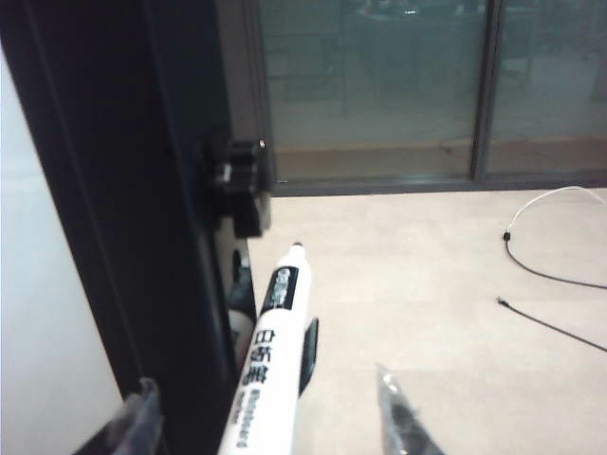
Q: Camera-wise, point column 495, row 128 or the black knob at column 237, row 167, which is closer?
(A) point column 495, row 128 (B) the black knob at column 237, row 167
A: B
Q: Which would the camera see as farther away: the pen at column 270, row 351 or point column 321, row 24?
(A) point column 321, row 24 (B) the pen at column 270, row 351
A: A
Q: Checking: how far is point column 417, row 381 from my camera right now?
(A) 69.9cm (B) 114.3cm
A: B
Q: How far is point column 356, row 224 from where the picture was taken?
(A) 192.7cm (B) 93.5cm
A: A
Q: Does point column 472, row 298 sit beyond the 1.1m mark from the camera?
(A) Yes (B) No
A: A
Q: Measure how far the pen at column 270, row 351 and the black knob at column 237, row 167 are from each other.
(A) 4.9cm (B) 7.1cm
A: A
